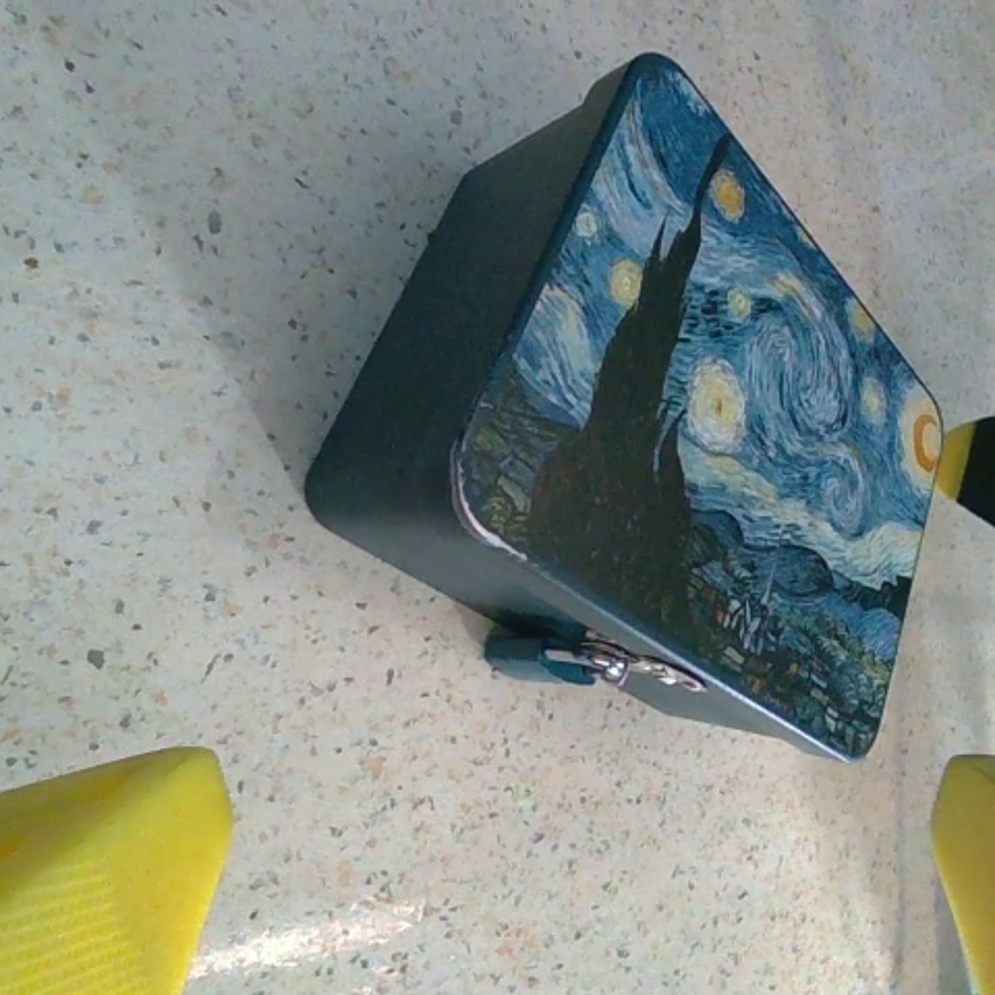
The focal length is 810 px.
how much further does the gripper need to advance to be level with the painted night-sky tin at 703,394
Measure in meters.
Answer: 0.120 m
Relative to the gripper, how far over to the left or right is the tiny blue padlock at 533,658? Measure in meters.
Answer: 0.013 m to the left
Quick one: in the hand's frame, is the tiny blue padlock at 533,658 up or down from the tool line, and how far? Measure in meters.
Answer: 0.071 m down
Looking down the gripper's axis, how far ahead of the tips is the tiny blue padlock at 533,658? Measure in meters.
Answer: 0.114 m
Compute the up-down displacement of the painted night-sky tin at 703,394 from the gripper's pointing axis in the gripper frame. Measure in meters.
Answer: 0.005 m up
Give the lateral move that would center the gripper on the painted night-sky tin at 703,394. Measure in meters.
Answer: 0.030 m to the right
